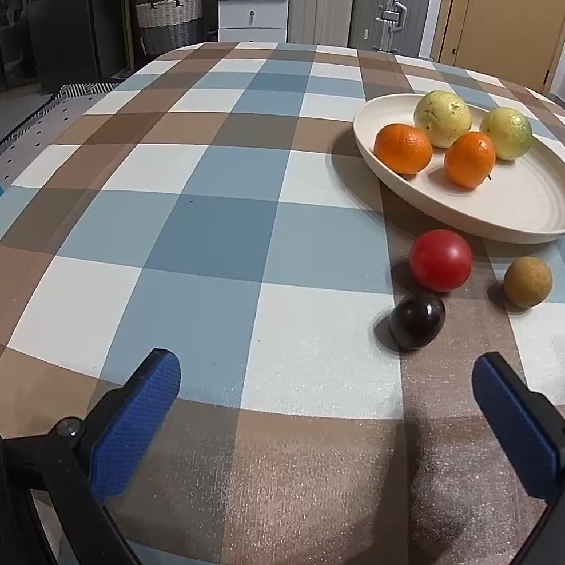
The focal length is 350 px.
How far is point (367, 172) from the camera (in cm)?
25.1
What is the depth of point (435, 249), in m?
0.163
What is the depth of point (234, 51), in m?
0.468
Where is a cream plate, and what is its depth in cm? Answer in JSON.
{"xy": [534, 200], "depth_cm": 24.8}
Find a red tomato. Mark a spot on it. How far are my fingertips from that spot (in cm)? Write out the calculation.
Where the fingertips would meet: at (324, 342), depth ≈ 13.1 cm
Red tomato: at (438, 257), depth ≈ 16.2 cm
Forward = object depth − fingertip depth = 16.2 − 13.1 = 3.1 cm
Right of the fingertips ≈ 5.4 cm
Down from the fingertips ≈ -3.2 cm
Distance = √(forward² + right² + down²) = √(3.1² + 5.4² + (-3.2)²) = 7.0 cm
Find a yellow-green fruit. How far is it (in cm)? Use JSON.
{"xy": [528, 280], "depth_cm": 16.0}
